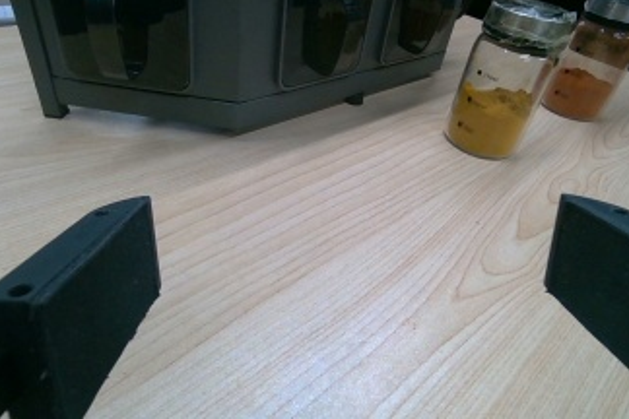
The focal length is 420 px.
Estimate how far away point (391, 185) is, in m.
0.281
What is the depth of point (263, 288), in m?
0.200
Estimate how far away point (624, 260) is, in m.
0.076
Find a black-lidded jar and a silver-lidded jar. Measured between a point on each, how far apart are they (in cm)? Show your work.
Black-lidded jar: at (598, 57), depth ≈ 36.6 cm
Silver-lidded jar: at (507, 74), depth ≈ 29.0 cm
Gap in the image plane ≈ 12.2 cm
Depth gap = 36.6 - 29.0 = 7.6 cm
Straight-line distance = √(gap in the image plane² + depth gap²) = √(12.2² + 7.6²) = 14.4 cm
